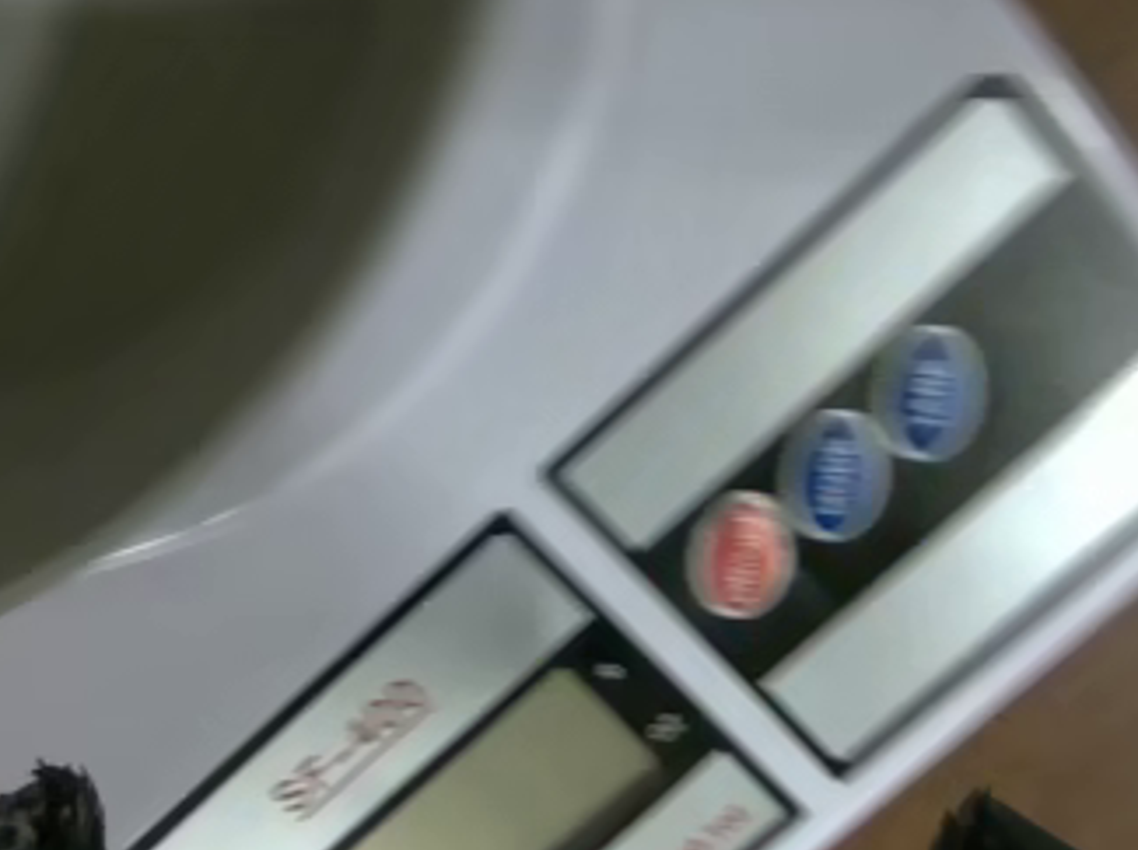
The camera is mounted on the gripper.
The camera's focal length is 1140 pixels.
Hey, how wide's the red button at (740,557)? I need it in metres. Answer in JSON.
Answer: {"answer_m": 0.013}
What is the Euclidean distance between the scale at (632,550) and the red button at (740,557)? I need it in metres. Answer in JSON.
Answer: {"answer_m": 0.013}
